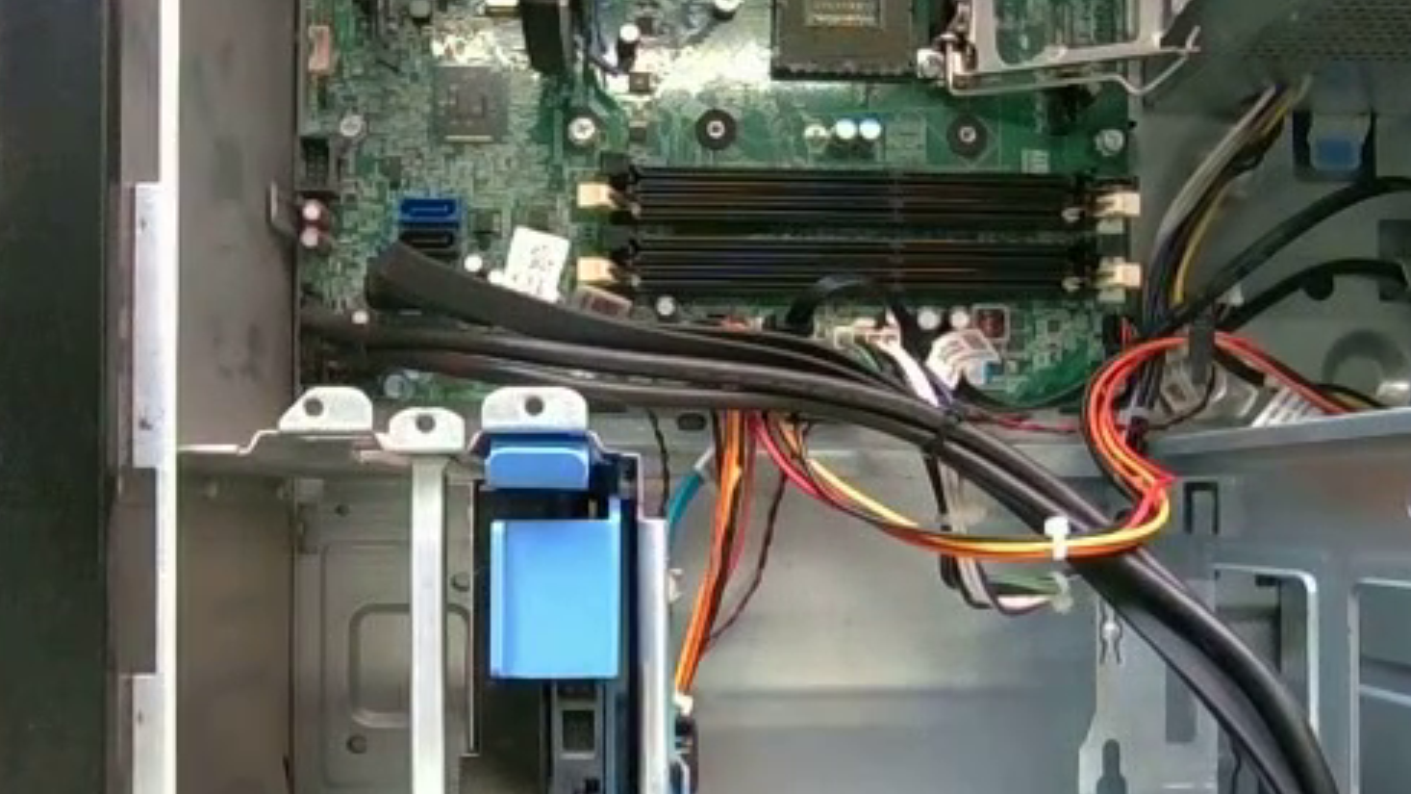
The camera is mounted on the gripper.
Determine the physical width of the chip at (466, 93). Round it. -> 2 centimeters.
